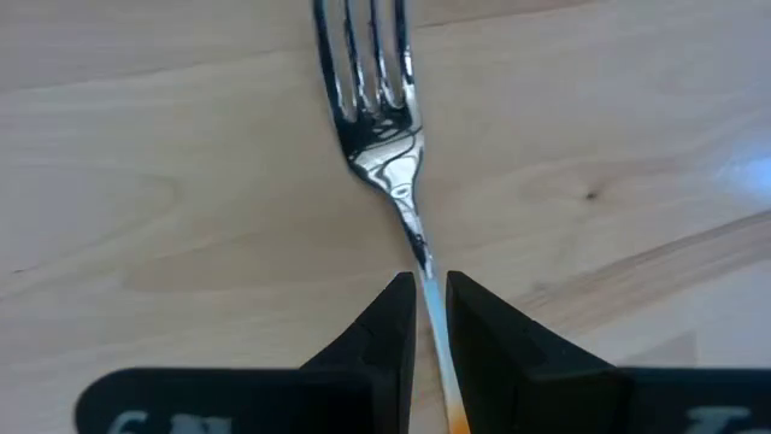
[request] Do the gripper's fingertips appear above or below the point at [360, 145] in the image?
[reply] Below.
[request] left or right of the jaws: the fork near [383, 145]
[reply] Left.
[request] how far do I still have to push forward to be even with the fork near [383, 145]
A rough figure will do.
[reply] 17 mm.
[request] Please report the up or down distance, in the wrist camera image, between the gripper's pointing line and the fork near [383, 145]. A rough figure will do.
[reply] Up by 37 mm.
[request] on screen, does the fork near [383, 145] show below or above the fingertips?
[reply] Above.
